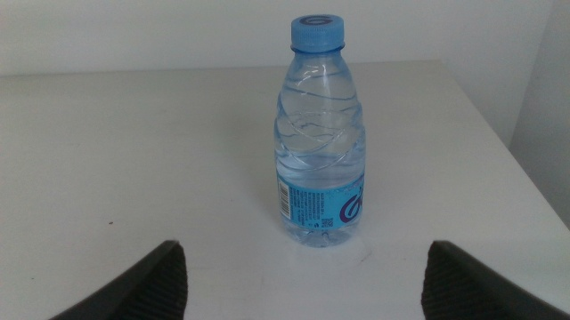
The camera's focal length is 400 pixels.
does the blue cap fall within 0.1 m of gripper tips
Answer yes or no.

no

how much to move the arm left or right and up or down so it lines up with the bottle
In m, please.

0.014 m to the right, then 0.004 m up

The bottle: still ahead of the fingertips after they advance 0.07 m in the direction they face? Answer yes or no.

yes

